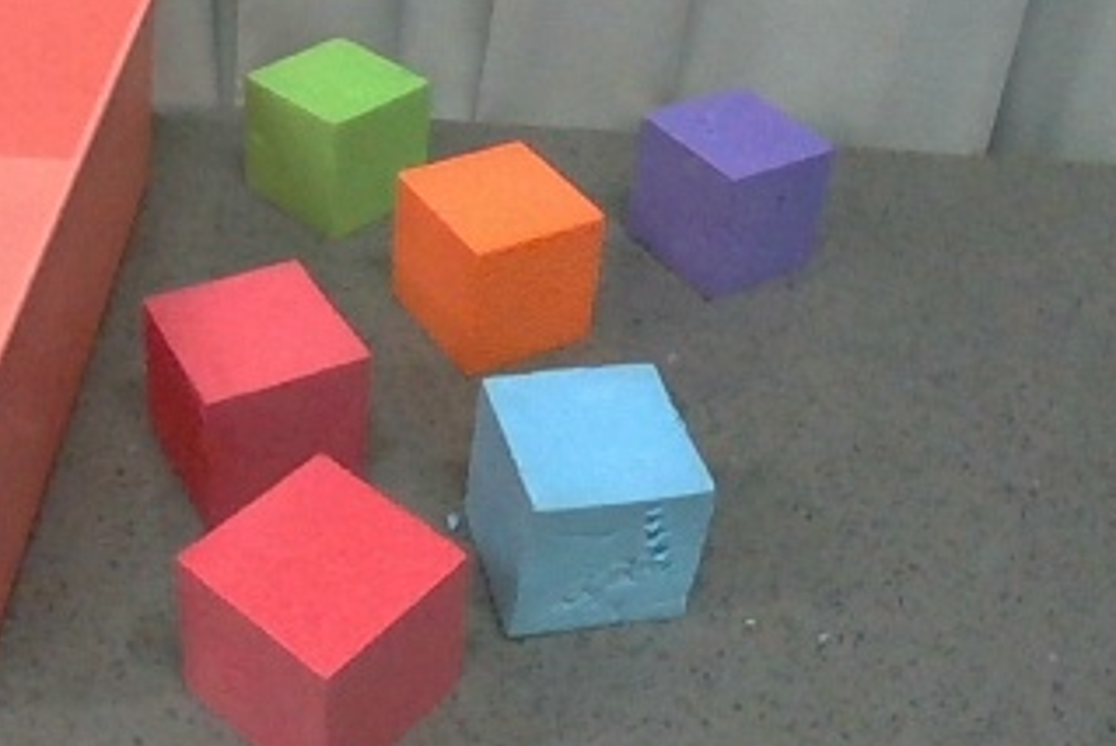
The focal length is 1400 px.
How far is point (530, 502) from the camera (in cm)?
41.3
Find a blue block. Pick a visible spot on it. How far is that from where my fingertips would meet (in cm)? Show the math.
Where the fingertips would meet: pixel (525, 539), depth ≈ 10.2 cm
Blue block: pixel (589, 478), depth ≈ 42.2 cm
Ahead = object depth - fingertip depth = 42.2 - 10.2 = 32.0 cm
Right of the fingertips ≈ 4.7 cm
Down from the fingertips ≈ 4.9 cm
Straight-line distance = √(ahead² + right² + down²) = √(32.0² + 4.7² + 4.9²) = 32.7 cm
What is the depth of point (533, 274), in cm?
54.0
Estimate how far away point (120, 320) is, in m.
0.57
